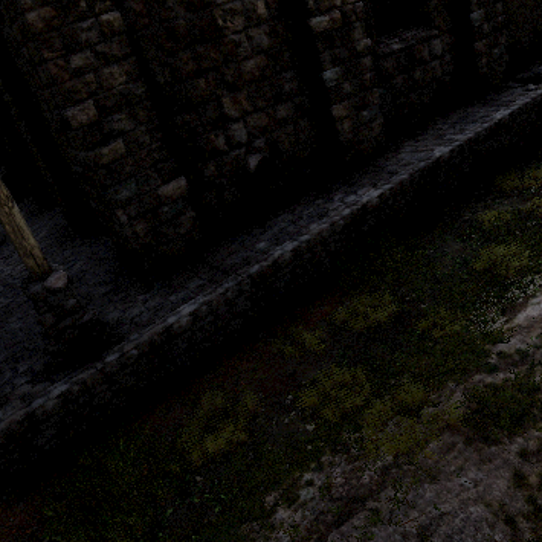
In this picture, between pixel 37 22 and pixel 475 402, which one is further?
pixel 37 22

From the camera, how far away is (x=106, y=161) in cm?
732

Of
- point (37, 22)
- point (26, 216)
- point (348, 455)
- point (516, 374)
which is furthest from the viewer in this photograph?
point (26, 216)

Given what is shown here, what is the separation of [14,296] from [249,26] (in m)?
7.05

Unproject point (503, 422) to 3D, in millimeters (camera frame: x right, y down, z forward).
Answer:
(2228, 1447, 4959)

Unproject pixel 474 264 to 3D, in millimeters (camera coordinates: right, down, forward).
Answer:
(3115, -117, 7761)

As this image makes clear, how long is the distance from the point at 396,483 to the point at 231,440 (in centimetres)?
198

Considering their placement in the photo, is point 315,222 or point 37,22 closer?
point 37,22

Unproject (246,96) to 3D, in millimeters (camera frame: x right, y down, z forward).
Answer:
(-466, -3214, 8805)

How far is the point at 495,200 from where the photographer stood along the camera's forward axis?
9446mm

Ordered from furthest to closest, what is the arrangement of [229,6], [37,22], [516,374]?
1. [229,6]
2. [37,22]
3. [516,374]

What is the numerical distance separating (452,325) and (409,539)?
9.75ft

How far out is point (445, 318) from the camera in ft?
21.9

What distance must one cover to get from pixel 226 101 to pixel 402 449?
636 cm

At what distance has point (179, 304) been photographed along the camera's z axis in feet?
24.5

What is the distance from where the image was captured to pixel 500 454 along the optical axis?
476 cm

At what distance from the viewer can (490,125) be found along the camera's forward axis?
9.99 m

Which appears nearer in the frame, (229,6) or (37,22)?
(37,22)

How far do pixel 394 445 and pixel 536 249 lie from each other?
4336 millimetres

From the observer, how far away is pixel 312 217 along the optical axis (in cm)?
885

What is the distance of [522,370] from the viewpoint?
5.56 m

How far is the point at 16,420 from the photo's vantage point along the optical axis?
5.88 metres

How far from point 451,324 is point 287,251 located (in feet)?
8.52
